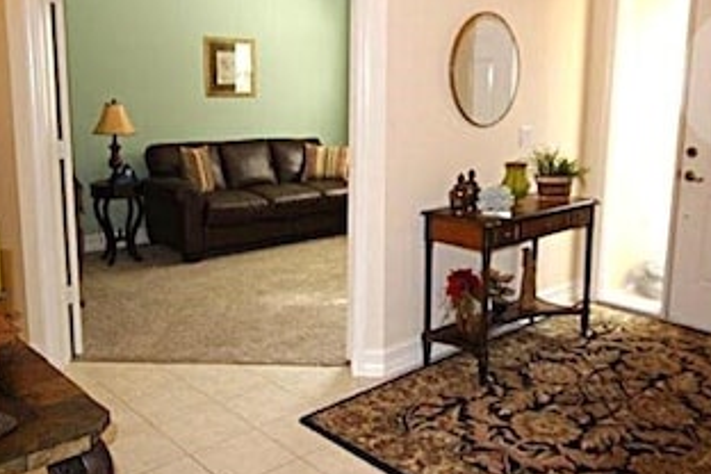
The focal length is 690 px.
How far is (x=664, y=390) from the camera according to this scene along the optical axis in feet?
10.7

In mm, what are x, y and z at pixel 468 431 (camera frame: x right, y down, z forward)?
(472, 795, 2901)

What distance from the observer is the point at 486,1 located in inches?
142

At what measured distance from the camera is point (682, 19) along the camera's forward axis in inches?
164

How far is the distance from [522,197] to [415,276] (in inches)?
27.9

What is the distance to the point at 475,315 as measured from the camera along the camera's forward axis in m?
3.45

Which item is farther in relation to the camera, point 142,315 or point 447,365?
point 142,315

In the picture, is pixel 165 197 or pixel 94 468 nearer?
pixel 94 468

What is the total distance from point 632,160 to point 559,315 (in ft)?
4.27

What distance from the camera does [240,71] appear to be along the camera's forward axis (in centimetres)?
654

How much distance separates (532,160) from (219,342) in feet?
6.82

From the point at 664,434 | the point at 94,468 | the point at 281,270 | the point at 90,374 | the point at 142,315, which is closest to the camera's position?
the point at 94,468

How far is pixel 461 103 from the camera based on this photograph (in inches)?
141

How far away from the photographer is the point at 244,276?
16.9 ft

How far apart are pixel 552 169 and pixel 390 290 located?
44.5 inches

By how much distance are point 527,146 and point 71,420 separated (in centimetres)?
318

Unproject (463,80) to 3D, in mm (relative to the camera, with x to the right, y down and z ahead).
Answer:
(574, -822, 3561)

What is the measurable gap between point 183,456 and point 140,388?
68cm

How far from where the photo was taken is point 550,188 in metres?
3.70

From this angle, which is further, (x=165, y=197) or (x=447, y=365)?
(x=165, y=197)

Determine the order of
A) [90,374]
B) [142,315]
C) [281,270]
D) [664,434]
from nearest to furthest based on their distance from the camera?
1. [664,434]
2. [90,374]
3. [142,315]
4. [281,270]

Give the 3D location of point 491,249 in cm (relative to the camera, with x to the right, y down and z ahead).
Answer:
(65, 5, 328)

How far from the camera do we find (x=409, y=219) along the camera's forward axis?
3.48 m
